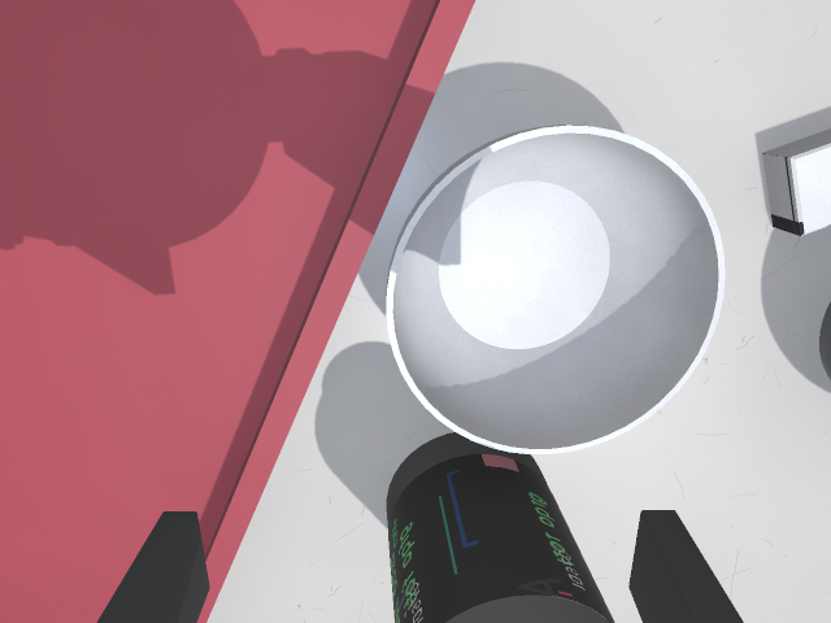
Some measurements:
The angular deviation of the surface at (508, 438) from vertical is 3 degrees.
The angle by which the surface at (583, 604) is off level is 89 degrees.
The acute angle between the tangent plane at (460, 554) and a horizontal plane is 90 degrees.
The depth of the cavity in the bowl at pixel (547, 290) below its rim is 34 mm.
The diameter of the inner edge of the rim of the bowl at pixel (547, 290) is 84 mm.
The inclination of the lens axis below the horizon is 70 degrees.
